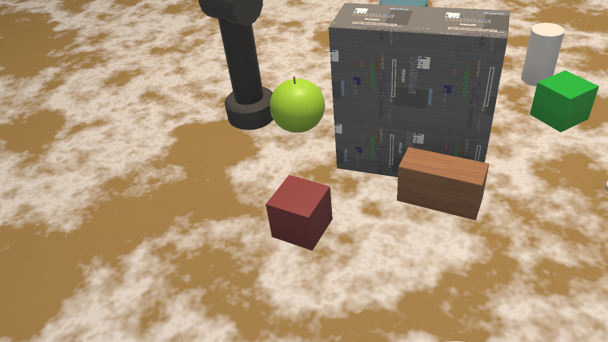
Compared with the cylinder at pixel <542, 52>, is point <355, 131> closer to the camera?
yep

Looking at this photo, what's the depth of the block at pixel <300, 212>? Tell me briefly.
Depth: 0.510 meters.

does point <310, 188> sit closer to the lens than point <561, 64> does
yep

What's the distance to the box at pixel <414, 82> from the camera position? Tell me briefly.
0.522 meters, roughly.

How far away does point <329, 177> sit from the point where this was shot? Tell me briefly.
Maybe 0.622 meters.

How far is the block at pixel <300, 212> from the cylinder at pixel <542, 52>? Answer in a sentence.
That's roughly 0.436 meters.

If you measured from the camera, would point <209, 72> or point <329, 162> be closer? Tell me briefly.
Closer: point <329, 162>

